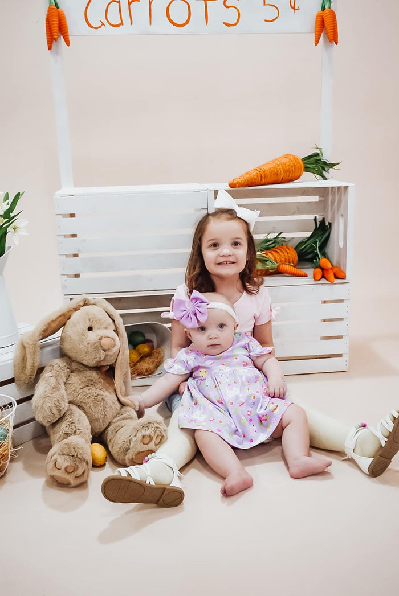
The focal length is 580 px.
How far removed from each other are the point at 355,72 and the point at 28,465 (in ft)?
9.22

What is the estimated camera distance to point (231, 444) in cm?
176

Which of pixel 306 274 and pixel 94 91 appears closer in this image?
pixel 306 274

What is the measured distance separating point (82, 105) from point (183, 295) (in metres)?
1.75

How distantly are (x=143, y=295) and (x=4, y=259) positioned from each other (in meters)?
0.61

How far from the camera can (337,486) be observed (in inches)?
64.9

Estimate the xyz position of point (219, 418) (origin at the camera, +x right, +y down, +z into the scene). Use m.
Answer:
(0.06, 0.37, 1.79)

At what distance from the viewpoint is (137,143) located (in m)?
3.37

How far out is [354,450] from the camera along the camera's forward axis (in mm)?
1720

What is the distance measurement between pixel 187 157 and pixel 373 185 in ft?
3.80

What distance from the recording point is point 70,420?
1.79m

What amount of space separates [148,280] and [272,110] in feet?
5.22

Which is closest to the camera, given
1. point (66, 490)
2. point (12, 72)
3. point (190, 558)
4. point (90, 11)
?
point (190, 558)

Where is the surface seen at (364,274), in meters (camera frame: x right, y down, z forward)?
(1.03, -0.15, 3.61)

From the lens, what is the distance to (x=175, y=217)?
2.32 meters

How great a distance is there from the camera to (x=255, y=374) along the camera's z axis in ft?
6.27

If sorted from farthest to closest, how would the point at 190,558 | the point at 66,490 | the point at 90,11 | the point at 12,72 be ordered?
the point at 12,72 > the point at 90,11 > the point at 66,490 > the point at 190,558

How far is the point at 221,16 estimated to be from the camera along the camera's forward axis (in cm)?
237

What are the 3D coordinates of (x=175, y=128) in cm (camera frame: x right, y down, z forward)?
(-14, -99, 338)

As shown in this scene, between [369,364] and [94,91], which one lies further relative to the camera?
[94,91]

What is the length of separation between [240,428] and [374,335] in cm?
138

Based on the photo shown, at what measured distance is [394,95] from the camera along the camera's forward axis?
344 centimetres
